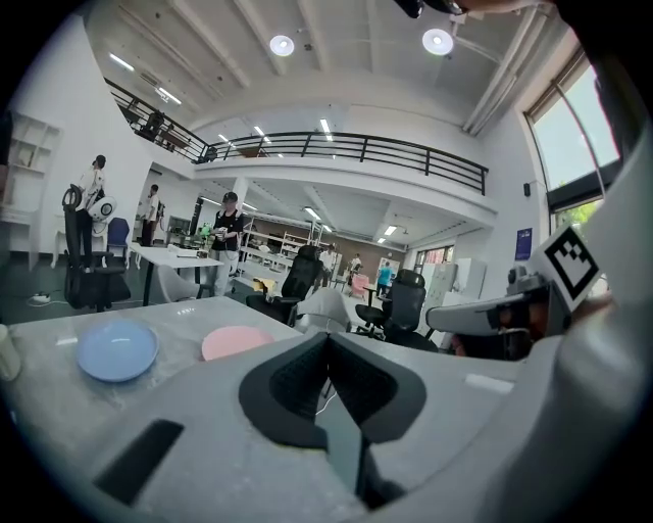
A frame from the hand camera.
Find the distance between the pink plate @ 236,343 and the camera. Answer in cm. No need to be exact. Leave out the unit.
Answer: 45
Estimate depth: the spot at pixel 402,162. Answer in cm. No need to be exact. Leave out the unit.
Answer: 262
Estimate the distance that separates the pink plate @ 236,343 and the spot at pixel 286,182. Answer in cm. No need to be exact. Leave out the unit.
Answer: 333
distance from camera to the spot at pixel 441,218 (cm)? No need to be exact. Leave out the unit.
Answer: 322
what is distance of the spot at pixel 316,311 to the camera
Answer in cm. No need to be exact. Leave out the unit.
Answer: 137
